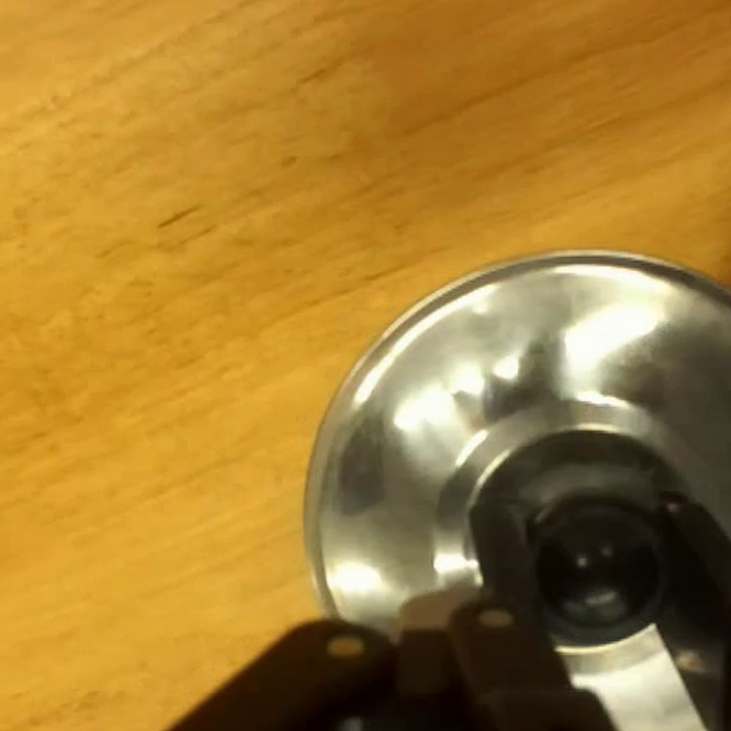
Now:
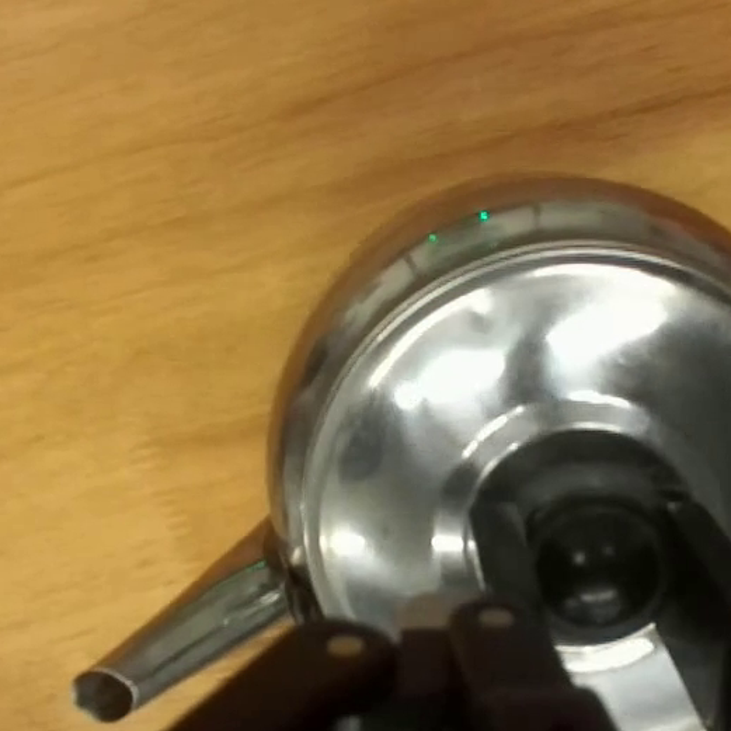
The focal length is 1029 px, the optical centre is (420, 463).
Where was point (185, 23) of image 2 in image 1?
out of view
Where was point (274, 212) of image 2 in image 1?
[706, 103]
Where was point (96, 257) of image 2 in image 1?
[538, 167]
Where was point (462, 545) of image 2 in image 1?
moved
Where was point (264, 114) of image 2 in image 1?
[699, 8]
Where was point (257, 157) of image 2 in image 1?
[691, 52]
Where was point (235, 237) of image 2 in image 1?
[669, 132]
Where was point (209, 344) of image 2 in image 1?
[642, 239]
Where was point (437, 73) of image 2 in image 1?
out of view
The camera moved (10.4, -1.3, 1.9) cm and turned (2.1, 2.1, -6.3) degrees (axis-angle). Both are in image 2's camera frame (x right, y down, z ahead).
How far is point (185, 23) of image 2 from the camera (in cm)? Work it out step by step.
Same point in image 1: out of view, so can't triangulate
Estimated depth ~ 22.7 cm
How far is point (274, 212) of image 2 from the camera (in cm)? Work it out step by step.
Same point in image 1: (706, 103)
Lens distortion: small
Without the rotation = (706, 103) rotated by (-2.1, -2.1, 6.3) degrees = (698, 179)
Shift in x = 698 - 274 = 424 px
Pixels from centre = 698 - 420 = 278 px
Depth = (focal length * move right - pixels from centre * move ahead) / shift = (1029 * 10.4 - 278 * 1.9) / 424 = (10701.6 - 528.2) / 424 = 10173.4 / 424 = 24.0 cm
